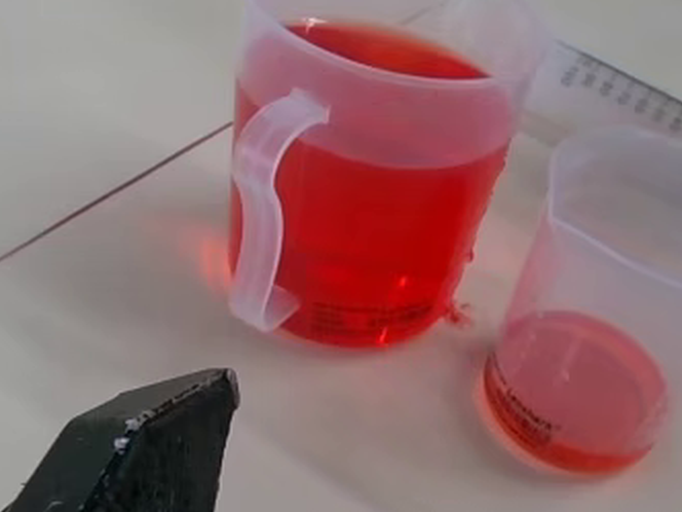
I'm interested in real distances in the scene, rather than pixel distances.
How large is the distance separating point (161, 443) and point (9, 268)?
217 mm

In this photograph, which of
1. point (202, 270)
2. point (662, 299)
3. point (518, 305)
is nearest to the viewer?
point (662, 299)

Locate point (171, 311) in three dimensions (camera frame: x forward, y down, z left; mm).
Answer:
(271, 19, 55)

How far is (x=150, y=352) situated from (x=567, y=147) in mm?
141

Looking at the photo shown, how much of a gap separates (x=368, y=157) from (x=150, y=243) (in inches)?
4.24

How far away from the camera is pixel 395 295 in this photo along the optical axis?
0.252 meters

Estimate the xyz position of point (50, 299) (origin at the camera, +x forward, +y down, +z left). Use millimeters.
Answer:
(268, 15, 92)

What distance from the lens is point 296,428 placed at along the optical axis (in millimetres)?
245

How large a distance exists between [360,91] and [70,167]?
0.498 feet

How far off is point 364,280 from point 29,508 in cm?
18.3

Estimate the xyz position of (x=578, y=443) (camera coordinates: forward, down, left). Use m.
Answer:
(0.235, 0.057, -0.072)

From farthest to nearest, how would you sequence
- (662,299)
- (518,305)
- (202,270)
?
(202,270) → (518,305) → (662,299)

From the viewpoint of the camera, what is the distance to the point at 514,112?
229mm

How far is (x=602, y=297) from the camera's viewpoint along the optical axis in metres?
0.204

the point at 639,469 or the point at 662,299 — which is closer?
the point at 662,299

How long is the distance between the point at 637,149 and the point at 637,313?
2.38 inches

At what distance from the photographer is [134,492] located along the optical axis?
0.235 feet

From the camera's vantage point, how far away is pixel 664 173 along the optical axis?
9.45 inches

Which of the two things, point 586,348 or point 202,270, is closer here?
point 586,348

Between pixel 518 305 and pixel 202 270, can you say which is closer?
pixel 518 305

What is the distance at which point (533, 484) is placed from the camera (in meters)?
0.242

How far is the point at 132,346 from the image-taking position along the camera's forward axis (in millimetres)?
259

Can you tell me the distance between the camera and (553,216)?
205 mm
